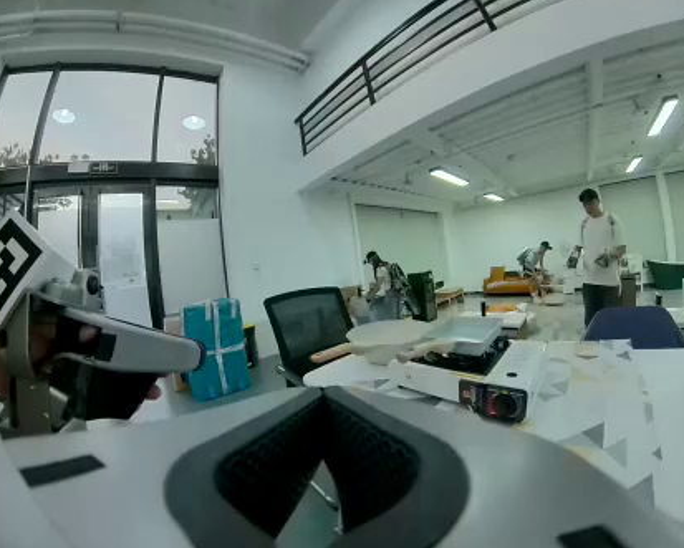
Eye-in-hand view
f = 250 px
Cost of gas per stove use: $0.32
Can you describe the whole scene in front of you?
I'm in a bright, white-walled room with tall glass doors on the left and a railed upper level on the right. In front of me is a table with a portable gas stove and cookware on it, near a black mesh-backed chair and a blue wrapped package on the floor. Several people are standing or working farther back in the room.
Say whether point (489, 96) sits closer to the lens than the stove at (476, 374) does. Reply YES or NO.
NO
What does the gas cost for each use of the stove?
$0.32
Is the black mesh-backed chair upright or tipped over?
Upright
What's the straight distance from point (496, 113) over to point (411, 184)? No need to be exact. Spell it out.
Two hundred thirty-three centimetres
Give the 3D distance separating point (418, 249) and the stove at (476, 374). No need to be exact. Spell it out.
Five hundred twenty-eight centimetres
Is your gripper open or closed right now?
My gripper is closed, with its two finger tips meeting.
